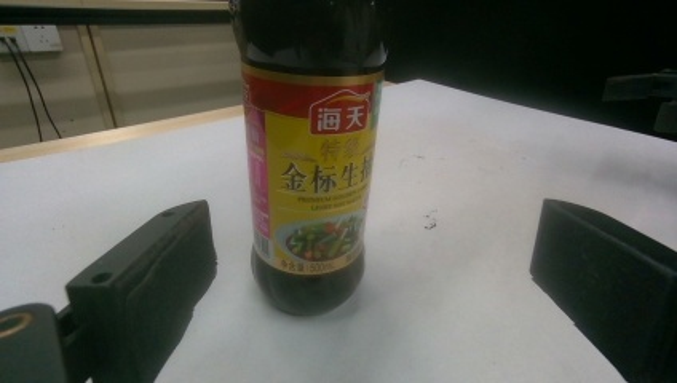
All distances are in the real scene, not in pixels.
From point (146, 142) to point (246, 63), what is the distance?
29.2cm

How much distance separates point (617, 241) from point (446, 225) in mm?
212

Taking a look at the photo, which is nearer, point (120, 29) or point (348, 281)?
point (348, 281)

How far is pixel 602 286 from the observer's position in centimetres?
6.9

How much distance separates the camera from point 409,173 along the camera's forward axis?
13.78 inches

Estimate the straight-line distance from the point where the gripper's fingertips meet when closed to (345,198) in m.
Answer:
0.044

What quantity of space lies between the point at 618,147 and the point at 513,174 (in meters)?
0.213

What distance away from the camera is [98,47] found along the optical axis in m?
1.195

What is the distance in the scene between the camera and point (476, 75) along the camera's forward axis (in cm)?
70.9

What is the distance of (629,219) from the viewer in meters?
0.303

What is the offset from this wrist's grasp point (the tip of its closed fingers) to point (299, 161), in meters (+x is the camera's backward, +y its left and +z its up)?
(-0.028, 0.026, 0.018)

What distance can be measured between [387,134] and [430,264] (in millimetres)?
235

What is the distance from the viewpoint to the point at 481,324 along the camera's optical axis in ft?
0.637

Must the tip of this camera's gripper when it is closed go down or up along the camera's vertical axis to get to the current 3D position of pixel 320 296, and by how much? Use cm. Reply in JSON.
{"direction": "down", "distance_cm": 4.8}

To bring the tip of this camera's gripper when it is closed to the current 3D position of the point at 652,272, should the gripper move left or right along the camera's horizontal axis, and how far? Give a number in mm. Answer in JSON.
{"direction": "right", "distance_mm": 44}

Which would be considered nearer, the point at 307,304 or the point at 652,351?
the point at 652,351

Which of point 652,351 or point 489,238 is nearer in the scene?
point 652,351

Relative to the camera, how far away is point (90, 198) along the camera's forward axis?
0.898 ft

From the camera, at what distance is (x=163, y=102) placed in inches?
57.10

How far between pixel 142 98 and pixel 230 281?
1.433 metres

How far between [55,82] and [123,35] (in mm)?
279

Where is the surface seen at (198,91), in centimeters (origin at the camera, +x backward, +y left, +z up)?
(-155.0, 62.2, 44.6)

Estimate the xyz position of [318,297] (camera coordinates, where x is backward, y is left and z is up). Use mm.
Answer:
(-179, 10, -55)

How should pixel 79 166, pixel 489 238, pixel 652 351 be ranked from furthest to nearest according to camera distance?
1. pixel 79 166
2. pixel 489 238
3. pixel 652 351

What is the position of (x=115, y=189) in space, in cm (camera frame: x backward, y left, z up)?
(-28.8, 18.6, 0.1)

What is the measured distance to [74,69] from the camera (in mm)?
1168

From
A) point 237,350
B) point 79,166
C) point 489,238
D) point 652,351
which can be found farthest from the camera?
point 79,166
